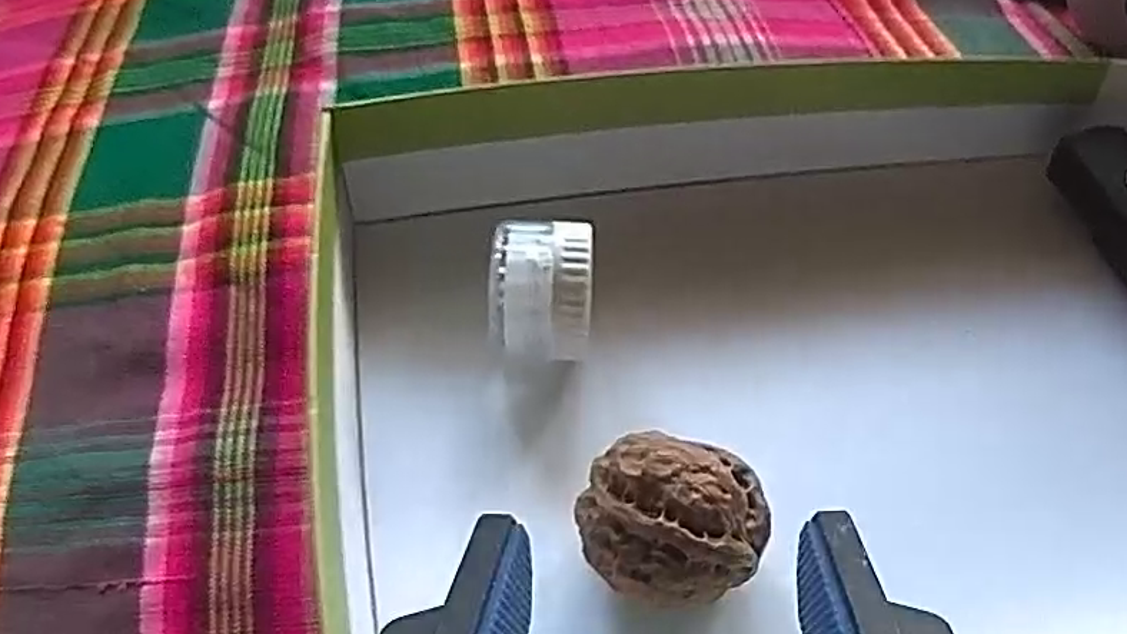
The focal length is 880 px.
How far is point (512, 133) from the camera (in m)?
0.188
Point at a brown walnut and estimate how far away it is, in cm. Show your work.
Pixel: (674, 518)
Endpoints: (651, 601), (692, 441)
Span in pixels = sqrt((692 - 651)^2 + (601 - 441)^2) = 165 px
Actual span: about 2.6 cm
Distance = focal length * actual span / span in pixels = 880 * 2.6 / 165 = 13.9 cm
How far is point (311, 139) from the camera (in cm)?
21.3
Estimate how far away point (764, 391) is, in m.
0.178
